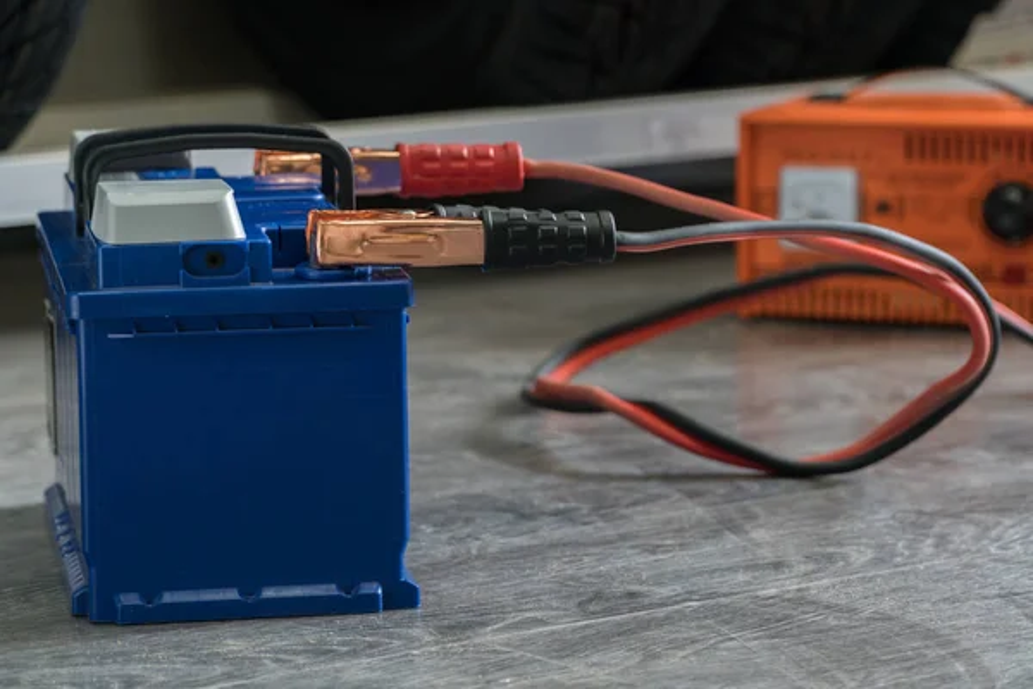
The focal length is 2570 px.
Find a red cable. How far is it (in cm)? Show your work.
Location: (810, 240)
Edges: (527, 174), (1030, 329)
Size in the image = √((1030 − 527)² + (329 − 174)²) = 526 px
Physical size ≈ 34.1 cm
Depth = focal length × physical size / size in the image = 2570 × 34.1 / 526 = 166.6 cm
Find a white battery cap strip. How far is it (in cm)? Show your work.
Location: (166, 212)
Edges: (93, 212), (238, 212)
Size in the image = 238 − 93 = 145 px
Physical size ≈ 7.6 cm
Depth = focal length × physical size / size in the image = 2570 × 7.6 / 145 = 134.7 cm
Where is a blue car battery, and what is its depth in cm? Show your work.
Location: (221, 391)
Edges: (166, 130), (265, 615)
Size in the image = √((265 − 166)² + (615 − 130)²) = 495 px
Physical size ≈ 26.9 cm
Depth = focal length × physical size / size in the image = 2570 × 26.9 / 495 = 139.7 cm
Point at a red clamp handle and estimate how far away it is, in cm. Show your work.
Location: (460, 169)
Edges: (402, 171), (522, 167)
Size in the image = √((522 − 402)² + (171 − 167)²) = 120 px
Physical size ≈ 7.7 cm
Depth = focal length × physical size / size in the image = 2570 × 7.7 / 120 = 164.9 cm
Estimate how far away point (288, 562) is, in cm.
141.3
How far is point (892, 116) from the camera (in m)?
2.172
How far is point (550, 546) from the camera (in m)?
1.539
